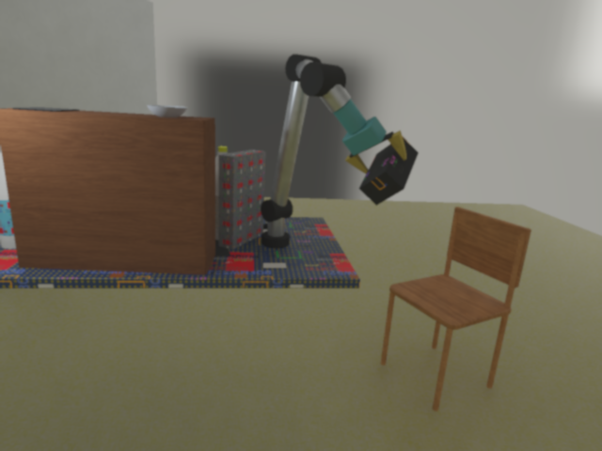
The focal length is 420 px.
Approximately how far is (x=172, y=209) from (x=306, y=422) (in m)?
1.22

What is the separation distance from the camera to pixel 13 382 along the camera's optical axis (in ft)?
6.42

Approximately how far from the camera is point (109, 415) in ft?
5.88

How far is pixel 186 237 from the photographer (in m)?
1.11

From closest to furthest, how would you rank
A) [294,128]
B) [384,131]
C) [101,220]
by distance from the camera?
[384,131]
[101,220]
[294,128]

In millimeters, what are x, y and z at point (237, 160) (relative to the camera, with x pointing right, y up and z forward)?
(-195, 200, 1278)

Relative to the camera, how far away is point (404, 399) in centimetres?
199.6

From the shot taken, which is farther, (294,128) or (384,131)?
(294,128)

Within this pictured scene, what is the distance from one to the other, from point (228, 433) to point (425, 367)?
110.7 centimetres

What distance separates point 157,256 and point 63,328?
170.9 cm

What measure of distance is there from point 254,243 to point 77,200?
1.807 feet

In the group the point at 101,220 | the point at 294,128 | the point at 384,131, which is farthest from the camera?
the point at 294,128

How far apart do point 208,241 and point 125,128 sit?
0.36 meters

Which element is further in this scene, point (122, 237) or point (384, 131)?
point (122, 237)

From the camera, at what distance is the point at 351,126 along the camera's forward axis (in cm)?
98.7

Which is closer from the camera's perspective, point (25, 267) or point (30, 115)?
point (30, 115)

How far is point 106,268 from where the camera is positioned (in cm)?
112.9

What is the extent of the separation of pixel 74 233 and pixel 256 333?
5.101ft

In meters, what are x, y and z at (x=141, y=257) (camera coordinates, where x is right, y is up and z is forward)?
(-0.430, -0.087, 1.123)

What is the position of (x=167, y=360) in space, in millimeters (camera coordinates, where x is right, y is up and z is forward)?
(-698, -708, 2185)

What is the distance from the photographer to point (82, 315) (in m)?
2.57

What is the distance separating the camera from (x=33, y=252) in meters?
1.11

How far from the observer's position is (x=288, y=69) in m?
1.19
